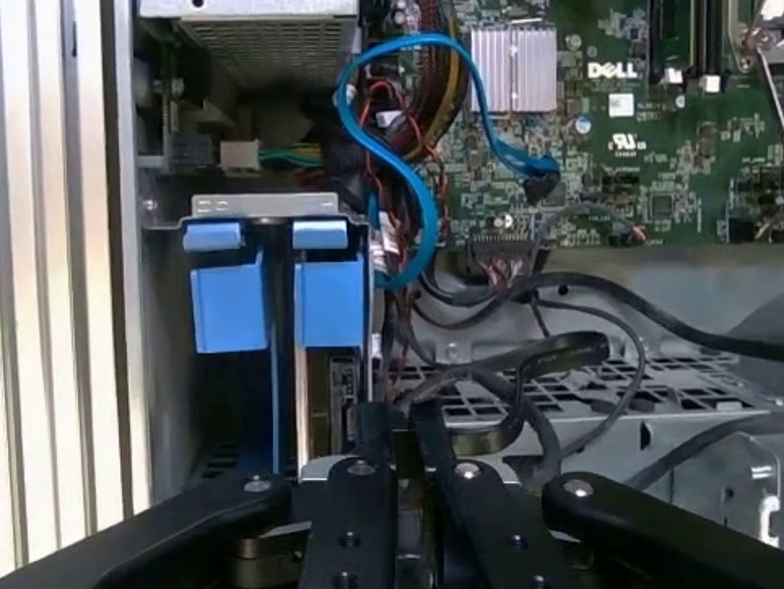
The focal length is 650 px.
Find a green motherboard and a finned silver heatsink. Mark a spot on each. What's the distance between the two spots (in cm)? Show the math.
Green motherboard: at (669, 129), depth: about 34.1 cm
Finned silver heatsink: at (514, 56), depth: about 32.8 cm
Difference across the image: about 9.3 cm
Depth difference = 34.1 - 32.8 = 1.3 cm
Total distance = sqrt(difference across the image^2 + depth difference^2) = sqrt(9.3^2 + 1.3^2) = 9.4 cm
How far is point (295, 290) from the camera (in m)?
0.198
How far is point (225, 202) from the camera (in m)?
0.196
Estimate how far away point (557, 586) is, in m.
0.075
